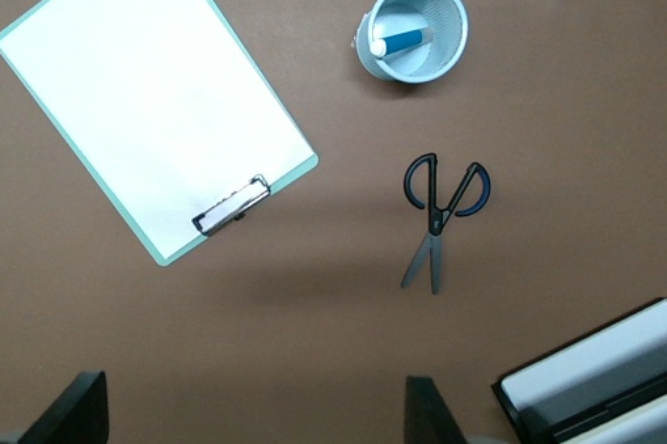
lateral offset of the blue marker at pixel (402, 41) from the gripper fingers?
12 cm right
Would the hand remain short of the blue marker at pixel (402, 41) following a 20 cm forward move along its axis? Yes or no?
yes
